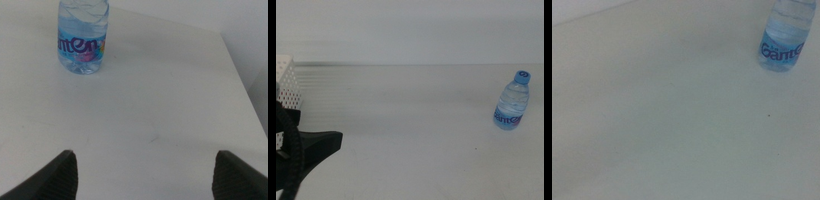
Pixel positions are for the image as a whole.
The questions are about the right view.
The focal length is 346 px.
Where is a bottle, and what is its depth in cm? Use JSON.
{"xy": [785, 34], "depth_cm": 49.5}
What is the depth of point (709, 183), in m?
0.43
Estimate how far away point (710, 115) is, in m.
0.50
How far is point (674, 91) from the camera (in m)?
0.52
